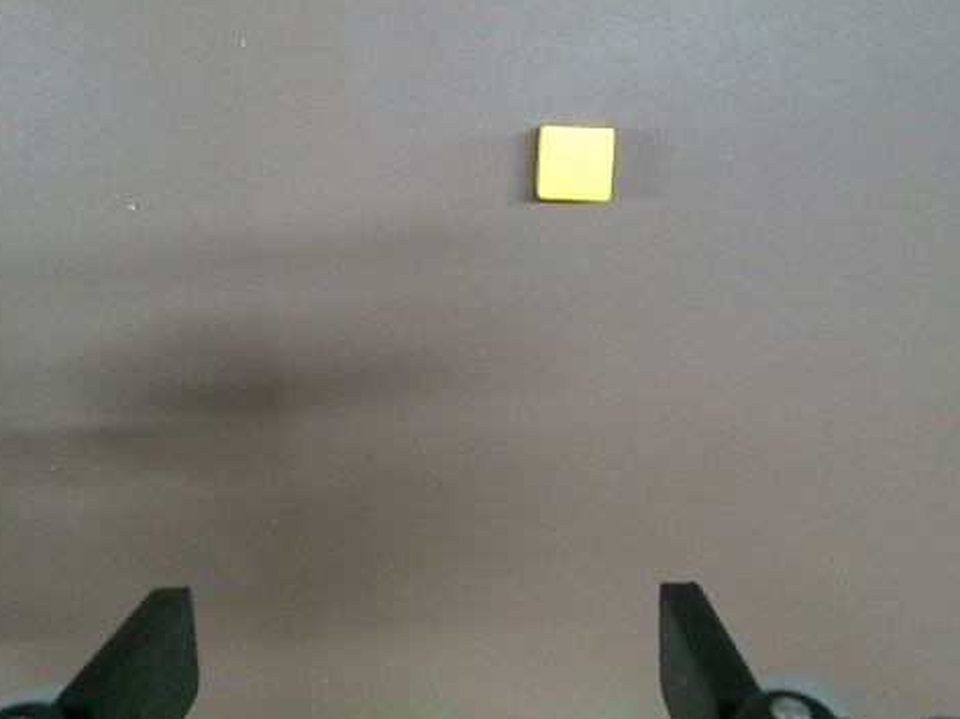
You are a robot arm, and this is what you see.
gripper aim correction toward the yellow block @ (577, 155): right: 83 mm, up: 122 mm
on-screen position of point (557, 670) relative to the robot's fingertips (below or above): below
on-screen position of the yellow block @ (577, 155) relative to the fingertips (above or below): above
